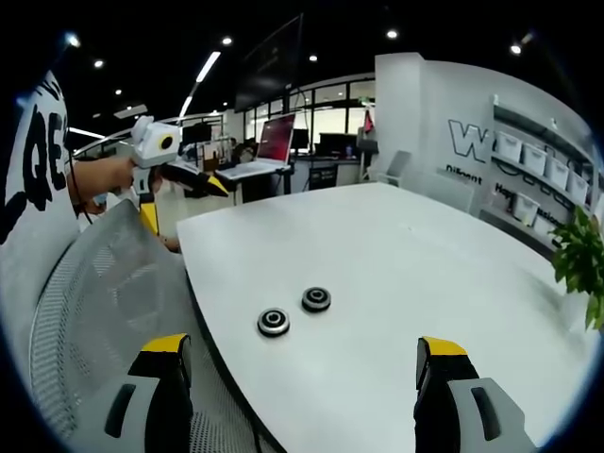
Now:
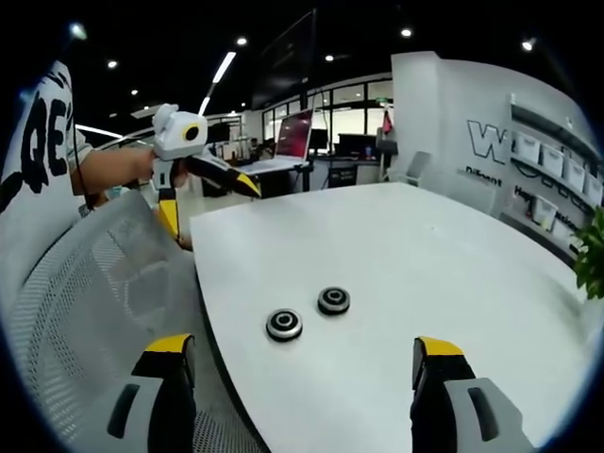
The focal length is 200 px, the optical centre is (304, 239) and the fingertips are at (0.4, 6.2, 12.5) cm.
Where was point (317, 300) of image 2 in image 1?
[301, 299]
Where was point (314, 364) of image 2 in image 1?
[302, 357]
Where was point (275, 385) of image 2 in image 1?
[269, 376]
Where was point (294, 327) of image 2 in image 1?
[282, 324]
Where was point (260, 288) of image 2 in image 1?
[248, 289]
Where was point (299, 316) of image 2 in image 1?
[286, 314]
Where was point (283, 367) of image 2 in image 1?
[275, 361]
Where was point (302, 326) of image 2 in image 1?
[289, 323]
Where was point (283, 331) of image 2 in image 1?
[273, 328]
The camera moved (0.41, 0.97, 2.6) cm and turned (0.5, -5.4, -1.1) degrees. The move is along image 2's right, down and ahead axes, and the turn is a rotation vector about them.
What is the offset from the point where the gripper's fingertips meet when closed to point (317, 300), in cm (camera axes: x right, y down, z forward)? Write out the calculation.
Match in image 1: (301, 299)
Lens distortion: small
Without the rotation = (301, 299) rotated by (-0.5, 5.4, 1.1) degrees = (319, 301)
Shift in x = 319 − 317 = 2 px, too small to triangulate
Estimated depth ≈ 25.5 cm
Right of the camera ≈ 1.7 cm
Down from the camera ≈ 8.1 cm
Offset = (right, down, depth) − fingertips = (1.7, 8.1, 25.5) − (0.4, 6.2, 12.5) = (1.3, 1.9, 13.0) cm
Between the fingers? no
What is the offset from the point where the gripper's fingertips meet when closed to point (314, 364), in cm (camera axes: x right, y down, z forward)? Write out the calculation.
Match in image 1: (302, 357)
Lens distortion: too large to triangulate
Estimated depth ≈ 18.4 cm
Right of the camera ≈ 1.1 cm
Down from the camera ≈ 13.4 cm
Offset = (right, down, depth) − fingertips = (1.1, 13.4, 18.4) − (0.4, 6.2, 12.5) = (0.7, 7.2, 5.9) cm
Between the fingers? no
